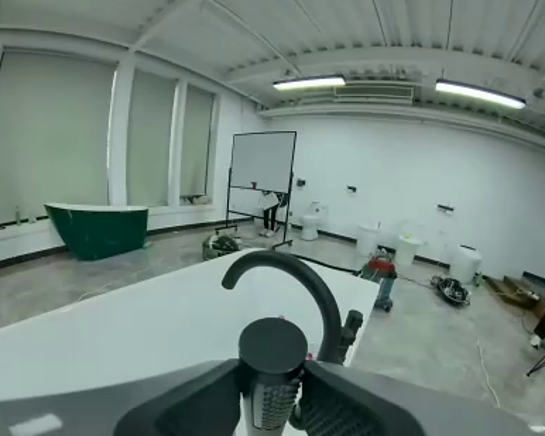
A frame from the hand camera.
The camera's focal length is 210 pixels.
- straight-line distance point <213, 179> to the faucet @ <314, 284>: 4.4 metres
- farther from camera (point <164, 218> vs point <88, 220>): Point <164, 218>
